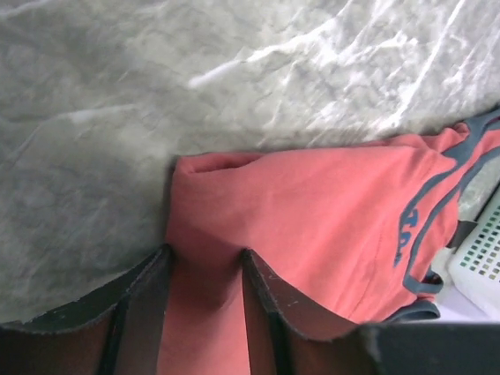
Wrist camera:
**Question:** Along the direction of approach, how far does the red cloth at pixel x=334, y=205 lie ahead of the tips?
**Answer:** approx. 0.049 meters

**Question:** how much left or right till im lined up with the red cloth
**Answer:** right by 0.072 meters

